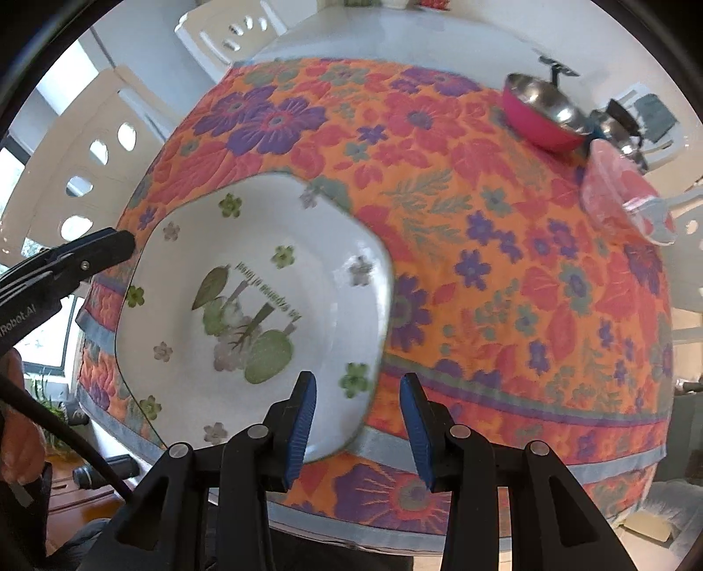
(1) Tell me how far it is between the spot at pixel <132, 245> and the white flower-print plate at <263, 281>.
Solution: The spot at pixel <132, 245> and the white flower-print plate at <263, 281> sit about 95 mm from each other.
(2) Tell me how far it is between the spot at pixel <254, 133> and the spot at pixel <220, 263>.
Solution: The spot at pixel <254, 133> and the spot at pixel <220, 263> sit about 174 mm from each other.
(3) Tell me how far it is between the spot at pixel <439, 225> and the spot at pixel <308, 84>.
Solution: The spot at pixel <439, 225> and the spot at pixel <308, 84> sit about 272 mm from each other.
(4) Tell me how far it is between the spot at pixel <288, 249> and the spot at pixel <377, 488>.
Solution: The spot at pixel <288, 249> and the spot at pixel <377, 488> sit about 180 mm from each other.
